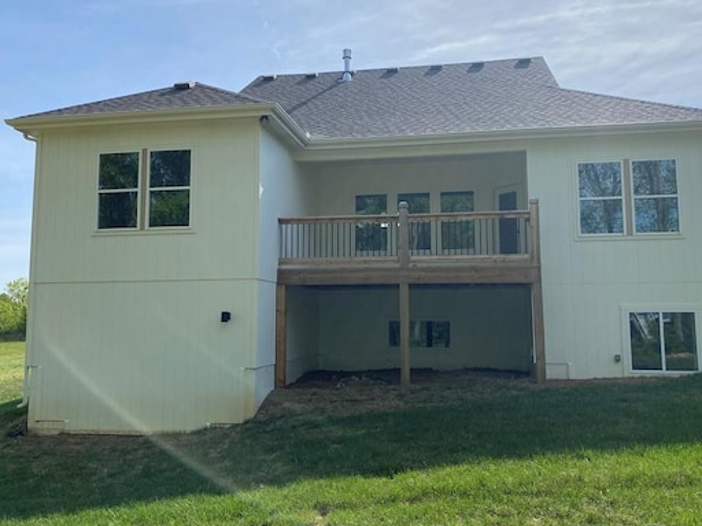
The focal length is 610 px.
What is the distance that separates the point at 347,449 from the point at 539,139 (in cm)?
682

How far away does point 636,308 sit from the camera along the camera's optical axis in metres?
10.8

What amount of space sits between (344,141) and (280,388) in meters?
4.82

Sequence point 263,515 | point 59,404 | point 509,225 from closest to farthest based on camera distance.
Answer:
point 263,515, point 59,404, point 509,225

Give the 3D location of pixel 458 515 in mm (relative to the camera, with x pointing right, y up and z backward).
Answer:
(954, -2233, -5479)

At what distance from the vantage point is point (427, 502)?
5.82 metres

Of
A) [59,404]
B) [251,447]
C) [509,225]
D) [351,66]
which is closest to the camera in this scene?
[251,447]

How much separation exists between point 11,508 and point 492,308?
9.55 metres

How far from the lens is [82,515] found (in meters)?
6.37

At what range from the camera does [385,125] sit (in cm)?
1248

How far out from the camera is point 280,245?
446 inches

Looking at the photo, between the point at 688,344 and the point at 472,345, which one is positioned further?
the point at 472,345

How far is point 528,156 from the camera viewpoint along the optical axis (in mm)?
11339

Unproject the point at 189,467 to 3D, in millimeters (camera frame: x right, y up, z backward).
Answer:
(-2033, -2586, -7892)

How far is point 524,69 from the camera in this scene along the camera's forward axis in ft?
49.7

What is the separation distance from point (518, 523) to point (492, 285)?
633 centimetres

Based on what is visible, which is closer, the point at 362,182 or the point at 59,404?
the point at 59,404

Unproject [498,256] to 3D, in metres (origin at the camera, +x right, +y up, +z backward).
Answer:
(2.58, 0.11, -10.70)

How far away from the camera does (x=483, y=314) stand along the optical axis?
13.4 m

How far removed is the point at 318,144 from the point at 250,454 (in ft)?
20.7

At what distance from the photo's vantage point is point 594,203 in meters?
11.1

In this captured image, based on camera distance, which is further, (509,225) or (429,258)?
(509,225)

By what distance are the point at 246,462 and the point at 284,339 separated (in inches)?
140
